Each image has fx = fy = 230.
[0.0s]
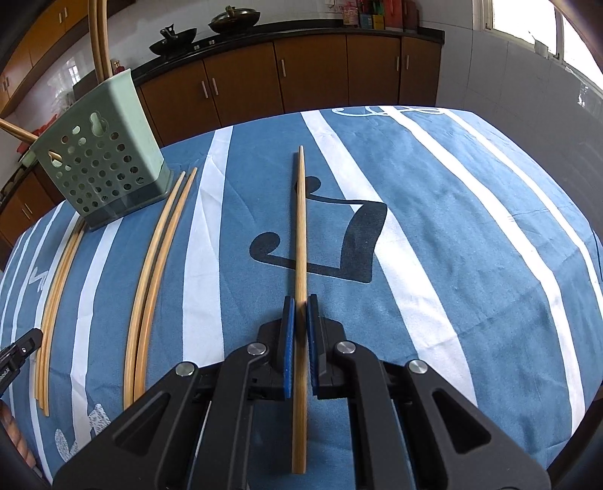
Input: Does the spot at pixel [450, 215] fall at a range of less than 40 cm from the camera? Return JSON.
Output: {"estimate": true}
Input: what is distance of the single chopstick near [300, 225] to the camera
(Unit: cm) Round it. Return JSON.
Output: {"estimate_cm": 16}
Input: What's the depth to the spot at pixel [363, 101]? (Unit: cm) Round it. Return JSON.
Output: {"estimate_cm": 123}
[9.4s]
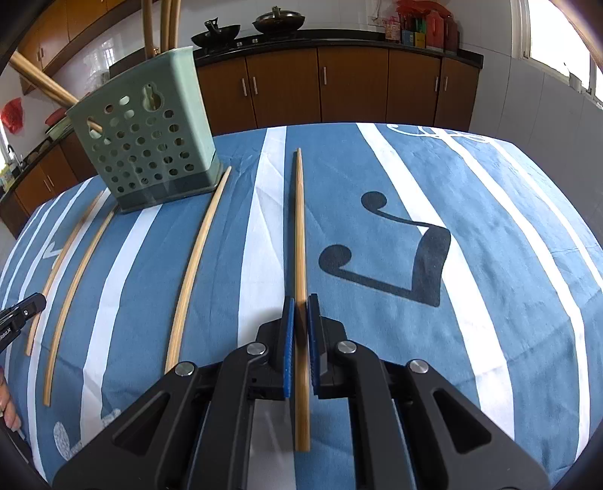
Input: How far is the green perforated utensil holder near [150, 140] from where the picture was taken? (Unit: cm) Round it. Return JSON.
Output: {"estimate_cm": 16}
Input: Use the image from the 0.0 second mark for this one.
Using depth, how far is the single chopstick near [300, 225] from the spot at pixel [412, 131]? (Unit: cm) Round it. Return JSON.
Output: {"estimate_cm": 22}
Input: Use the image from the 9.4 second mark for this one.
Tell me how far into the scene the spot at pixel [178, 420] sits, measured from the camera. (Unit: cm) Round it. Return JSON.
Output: {"estimate_cm": 4}
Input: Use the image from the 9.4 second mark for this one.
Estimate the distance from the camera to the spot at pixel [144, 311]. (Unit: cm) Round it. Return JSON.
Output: {"estimate_cm": 13}
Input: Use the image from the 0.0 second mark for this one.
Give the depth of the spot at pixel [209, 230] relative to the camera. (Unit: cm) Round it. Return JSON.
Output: {"estimate_cm": 17}
